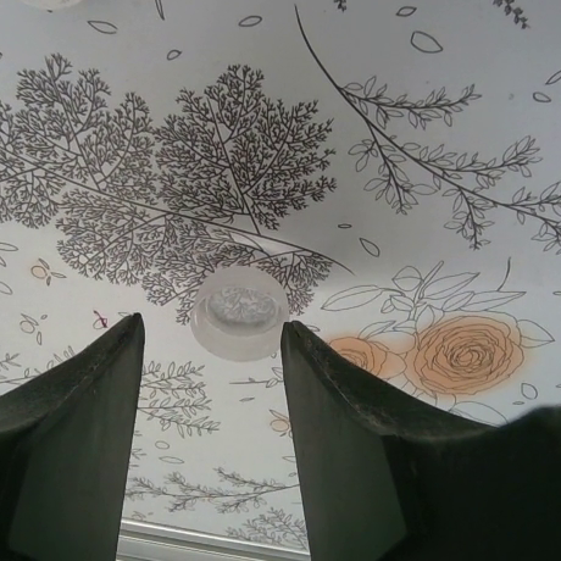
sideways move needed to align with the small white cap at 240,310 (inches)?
right: 0.4 inches
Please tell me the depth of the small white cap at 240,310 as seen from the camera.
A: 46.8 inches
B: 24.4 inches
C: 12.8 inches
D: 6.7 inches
D
